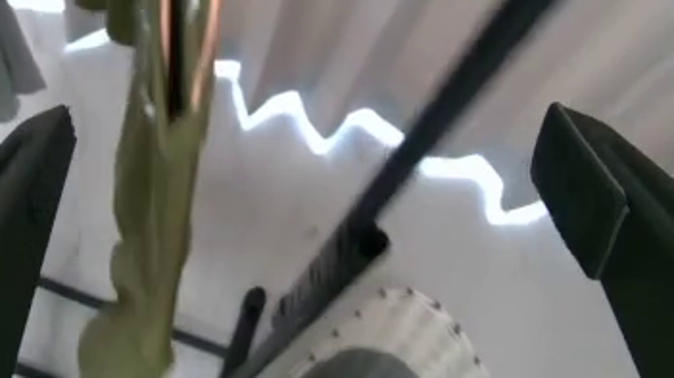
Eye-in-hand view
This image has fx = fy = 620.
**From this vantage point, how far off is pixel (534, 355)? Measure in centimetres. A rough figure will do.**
133 centimetres.

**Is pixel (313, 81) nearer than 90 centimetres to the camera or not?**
No.

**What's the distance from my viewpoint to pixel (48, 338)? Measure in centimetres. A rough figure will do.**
103 centimetres.

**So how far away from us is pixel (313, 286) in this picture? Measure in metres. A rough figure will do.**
0.56 metres.

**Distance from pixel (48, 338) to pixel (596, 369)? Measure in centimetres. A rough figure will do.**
107 centimetres.

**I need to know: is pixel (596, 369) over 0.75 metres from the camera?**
Yes.

